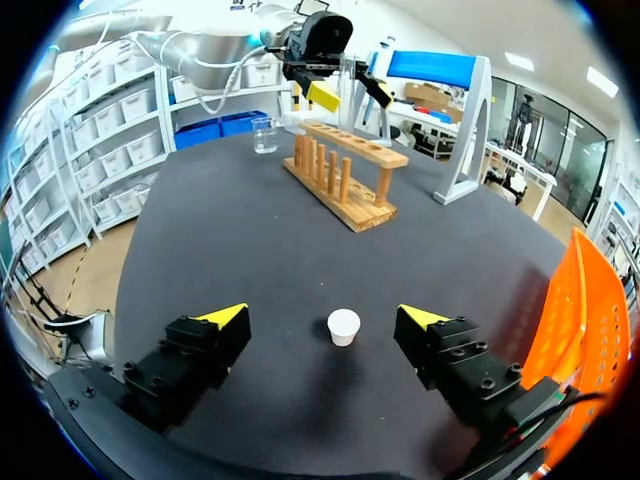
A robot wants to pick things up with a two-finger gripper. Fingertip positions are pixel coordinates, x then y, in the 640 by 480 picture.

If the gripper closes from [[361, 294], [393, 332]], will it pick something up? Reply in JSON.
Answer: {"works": false, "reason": "misses"}

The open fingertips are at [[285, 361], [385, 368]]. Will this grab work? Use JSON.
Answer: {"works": false, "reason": "misses"}

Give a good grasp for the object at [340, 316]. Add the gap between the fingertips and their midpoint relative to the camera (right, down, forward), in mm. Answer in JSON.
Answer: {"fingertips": [[312, 328], [370, 338]], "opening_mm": 44, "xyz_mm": [13, 74, 143]}

